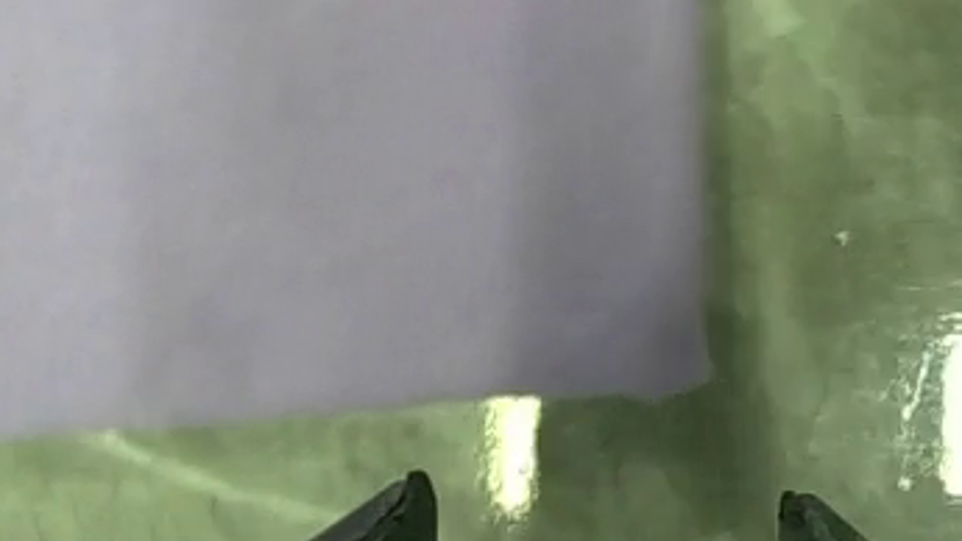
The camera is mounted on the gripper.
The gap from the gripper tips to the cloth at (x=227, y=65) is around 11.6cm.
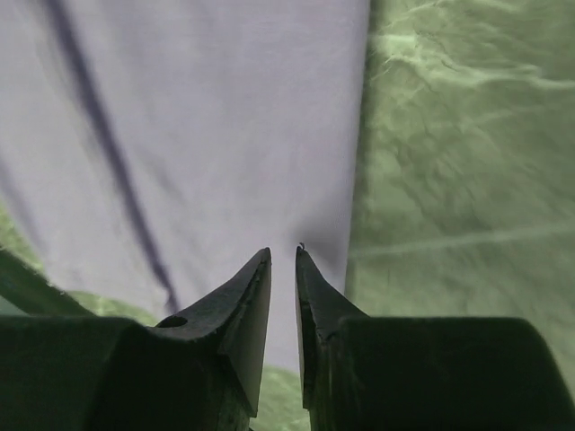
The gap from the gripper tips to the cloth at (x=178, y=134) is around 7.0cm.
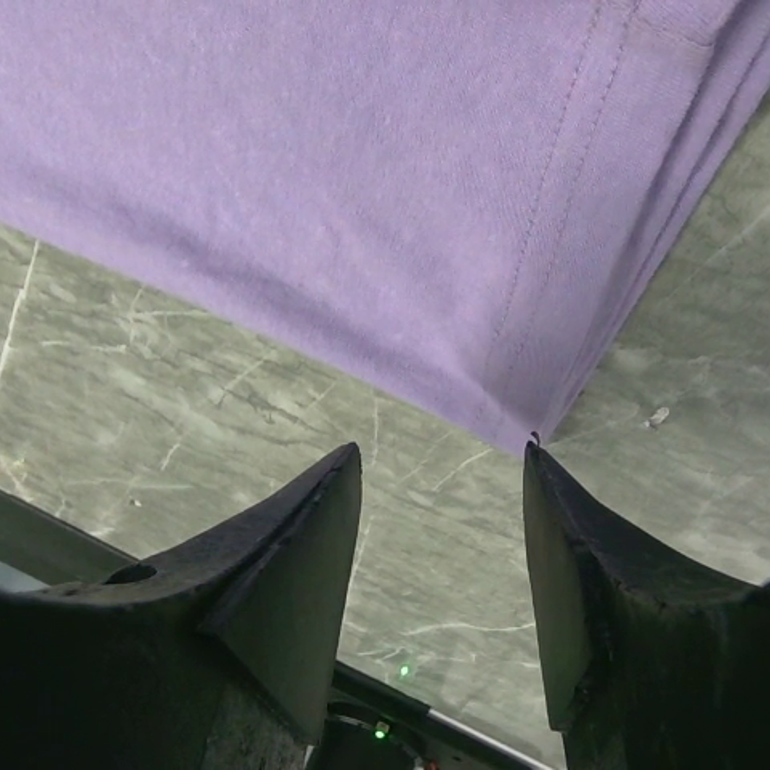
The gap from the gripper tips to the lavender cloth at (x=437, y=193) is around 6.1cm.
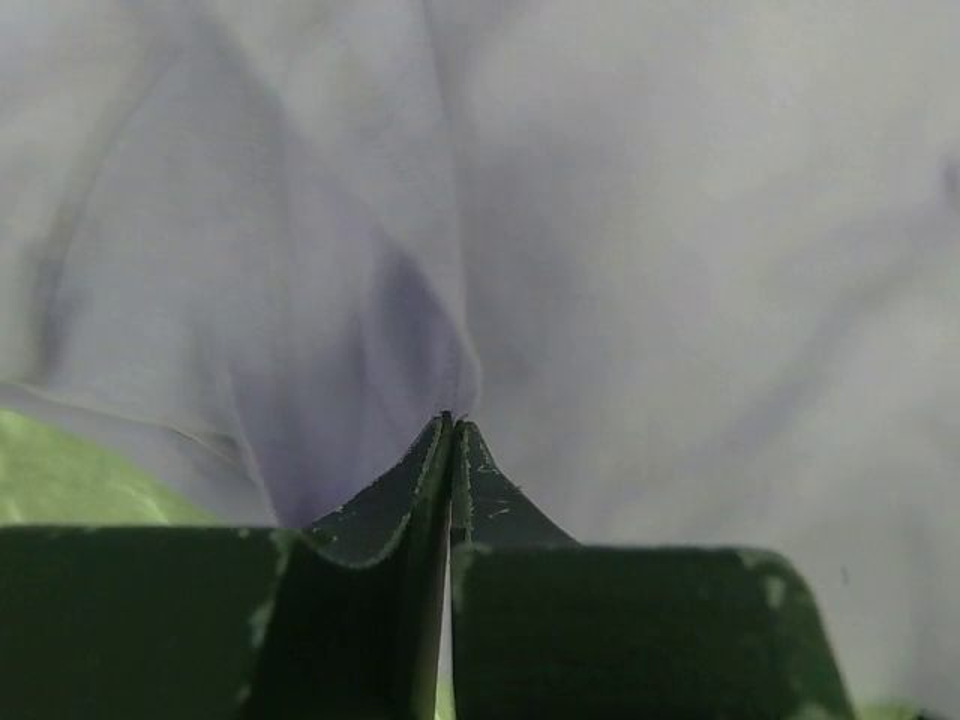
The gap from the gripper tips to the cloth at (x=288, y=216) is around 7.9cm.
